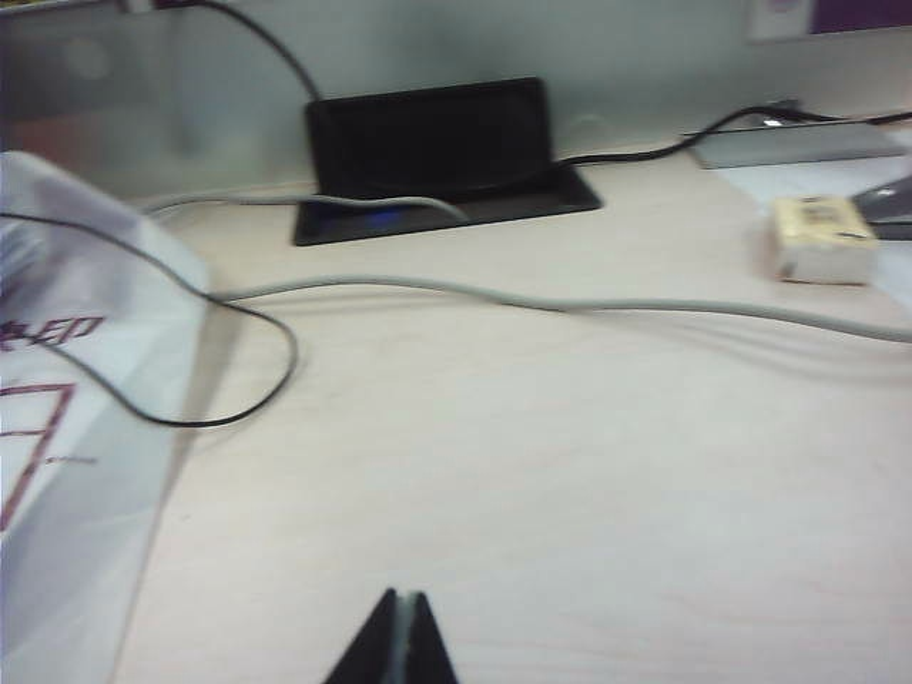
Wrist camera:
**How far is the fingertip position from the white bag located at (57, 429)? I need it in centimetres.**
29.2 cm.

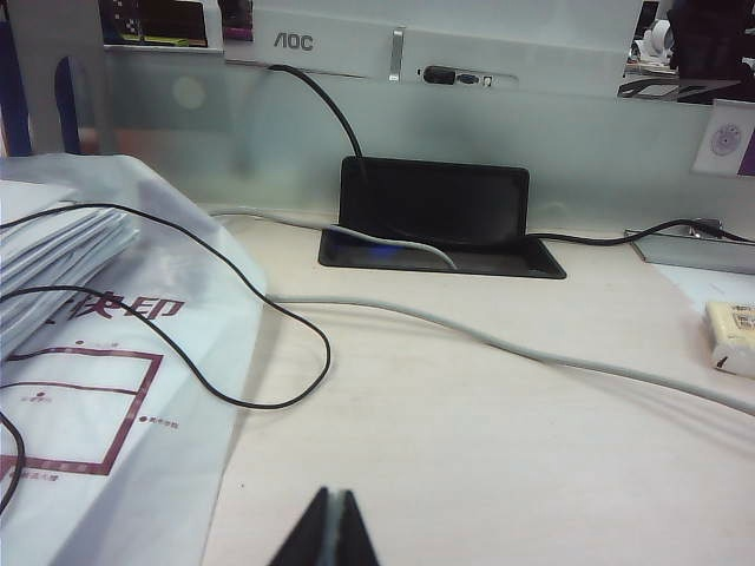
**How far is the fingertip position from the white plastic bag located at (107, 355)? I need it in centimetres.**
30.0 cm.

